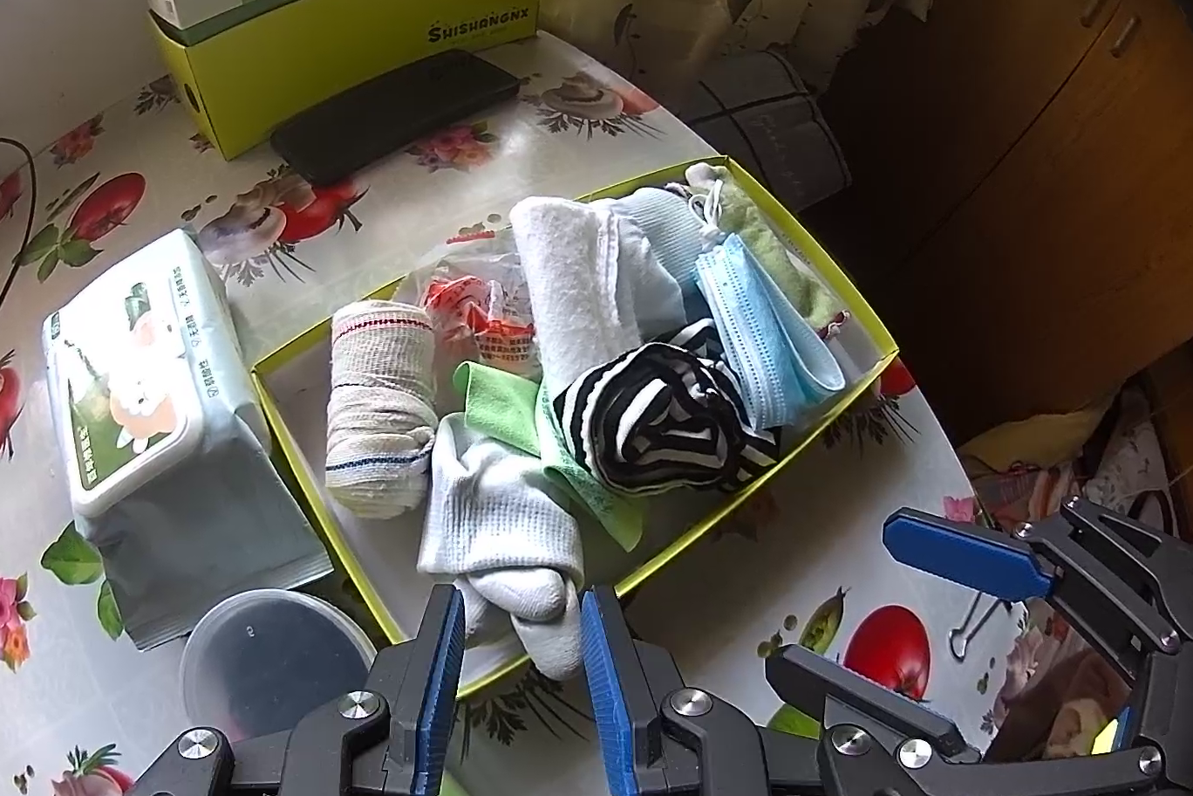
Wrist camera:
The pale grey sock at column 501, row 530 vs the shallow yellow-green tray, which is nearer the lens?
the pale grey sock

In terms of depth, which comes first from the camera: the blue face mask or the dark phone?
the blue face mask

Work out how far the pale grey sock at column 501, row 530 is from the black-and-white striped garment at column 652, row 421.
6.2 centimeters

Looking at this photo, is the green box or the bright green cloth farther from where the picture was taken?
the green box

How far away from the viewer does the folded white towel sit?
19.4 centimeters

